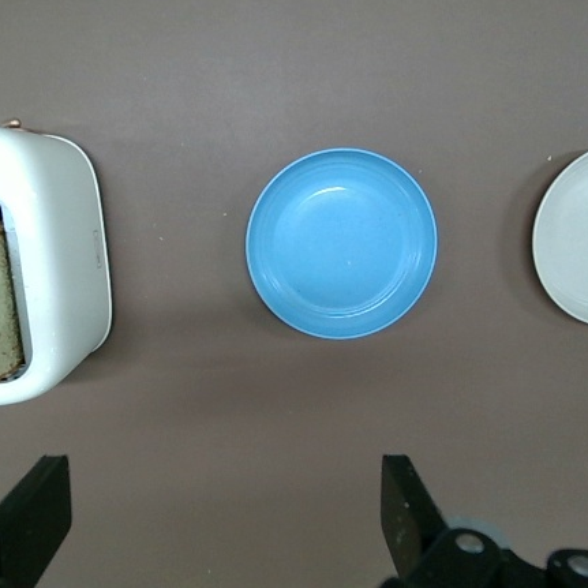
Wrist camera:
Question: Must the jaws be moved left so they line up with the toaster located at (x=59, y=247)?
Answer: yes

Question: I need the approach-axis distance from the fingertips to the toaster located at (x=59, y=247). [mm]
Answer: roughly 269 millimeters

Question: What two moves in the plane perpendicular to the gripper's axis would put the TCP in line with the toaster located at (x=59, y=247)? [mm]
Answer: 154 millimeters left / 54 millimeters up

